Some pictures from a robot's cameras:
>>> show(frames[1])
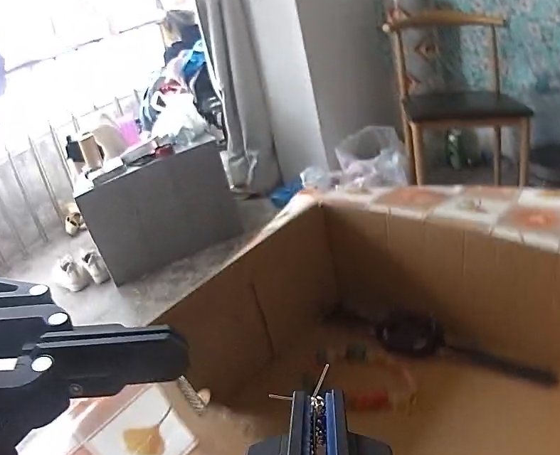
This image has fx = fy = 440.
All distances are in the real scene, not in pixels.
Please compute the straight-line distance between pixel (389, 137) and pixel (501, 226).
Roughly 1.32 m.

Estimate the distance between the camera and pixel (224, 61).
1.75 m from the camera.

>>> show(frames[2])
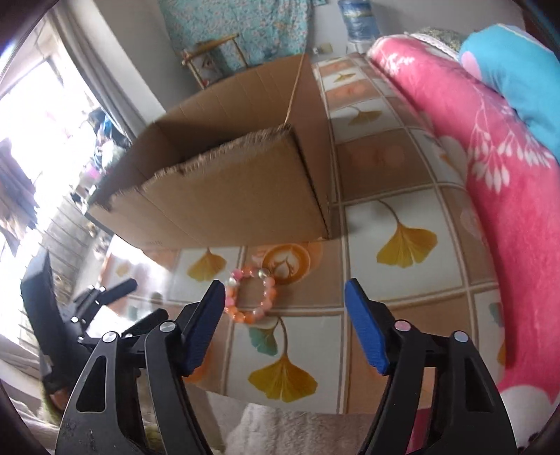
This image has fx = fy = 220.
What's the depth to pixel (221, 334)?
I'd estimate 0.17 m.

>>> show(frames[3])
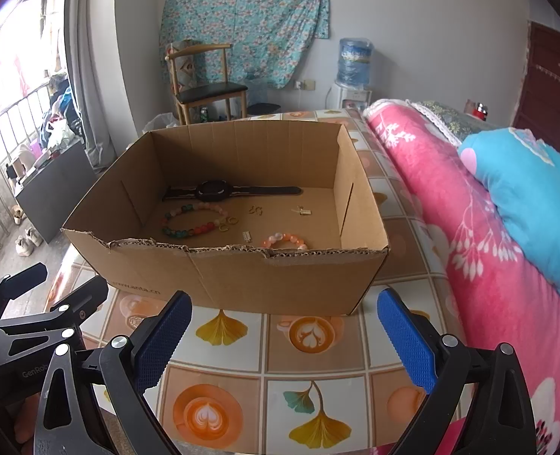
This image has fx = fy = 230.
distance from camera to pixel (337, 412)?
The camera is 0.15 m from pixel (337, 412).

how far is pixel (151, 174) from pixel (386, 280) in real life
0.37 m

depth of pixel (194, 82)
Pixel (194, 82) sits about 1.48 m away.

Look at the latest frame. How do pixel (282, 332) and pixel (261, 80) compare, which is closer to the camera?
Looks like pixel (282, 332).

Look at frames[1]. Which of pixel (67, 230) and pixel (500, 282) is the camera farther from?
Pixel (67, 230) is more distant.

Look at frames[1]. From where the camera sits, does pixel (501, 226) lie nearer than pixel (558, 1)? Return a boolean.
True

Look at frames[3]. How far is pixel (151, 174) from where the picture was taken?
Estimated at 0.33 m.

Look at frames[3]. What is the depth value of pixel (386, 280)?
Roughly 0.24 m.

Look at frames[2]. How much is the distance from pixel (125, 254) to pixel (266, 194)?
About 0.32 m apart.

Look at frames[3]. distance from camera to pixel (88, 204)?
Roughly 0.20 m from the viewpoint.

